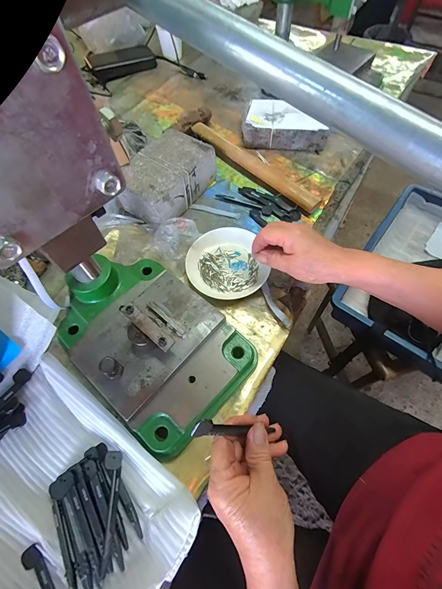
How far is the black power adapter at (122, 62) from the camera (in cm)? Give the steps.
Opposite edges: (91, 72), (153, 53)
Real size ≈ 15.6 cm
Size in pixels = √((153 - 91)² + (72 - 53)²) = 65 px
Focal length ≈ 290 px
Distance from the camera = focal length · real size / size in pixels = 290 · 15.6 / 65 = 69.6 cm
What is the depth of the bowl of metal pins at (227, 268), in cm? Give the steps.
Opposite edges: (185, 268), (270, 268)
Real size ≈ 12.3 cm
Size in pixels = 270 - 185 = 85 px
Distance from the camera = focal length · real size / size in pixels = 290 · 12.3 / 85 = 42.0 cm
